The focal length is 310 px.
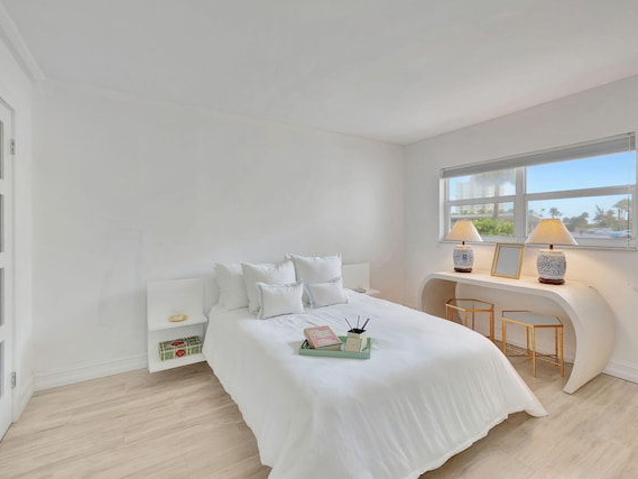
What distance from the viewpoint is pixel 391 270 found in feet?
13.9

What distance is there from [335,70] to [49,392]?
3.23 metres

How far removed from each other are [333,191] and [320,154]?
463mm

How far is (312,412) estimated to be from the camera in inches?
51.5

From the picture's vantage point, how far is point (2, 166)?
1948 millimetres

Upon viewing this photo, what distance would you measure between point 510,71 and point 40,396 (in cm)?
422

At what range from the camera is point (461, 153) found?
3593mm

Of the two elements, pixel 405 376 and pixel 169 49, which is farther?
pixel 169 49

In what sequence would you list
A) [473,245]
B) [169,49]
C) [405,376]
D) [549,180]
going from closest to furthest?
1. [405,376]
2. [169,49]
3. [549,180]
4. [473,245]

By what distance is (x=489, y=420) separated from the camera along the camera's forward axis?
5.53ft

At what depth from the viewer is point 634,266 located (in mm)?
2379

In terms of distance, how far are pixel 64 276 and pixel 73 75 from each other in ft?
5.05

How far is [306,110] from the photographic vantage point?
3.03 metres

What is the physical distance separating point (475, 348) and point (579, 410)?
997mm

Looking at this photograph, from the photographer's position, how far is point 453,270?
3523 mm

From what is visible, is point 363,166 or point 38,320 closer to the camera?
point 38,320

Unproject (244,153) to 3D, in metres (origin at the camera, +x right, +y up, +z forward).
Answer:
(-0.75, 0.89, 3.18)

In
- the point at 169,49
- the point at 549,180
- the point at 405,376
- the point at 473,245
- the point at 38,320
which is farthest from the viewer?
the point at 473,245

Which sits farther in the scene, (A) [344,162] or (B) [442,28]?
(A) [344,162]

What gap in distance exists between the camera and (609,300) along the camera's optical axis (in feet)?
8.20

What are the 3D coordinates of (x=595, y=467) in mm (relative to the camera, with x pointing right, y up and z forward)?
(1439, -1180, 1555)

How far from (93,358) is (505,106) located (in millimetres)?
4306

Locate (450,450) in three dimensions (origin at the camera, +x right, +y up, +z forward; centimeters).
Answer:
(65, -104, 150)
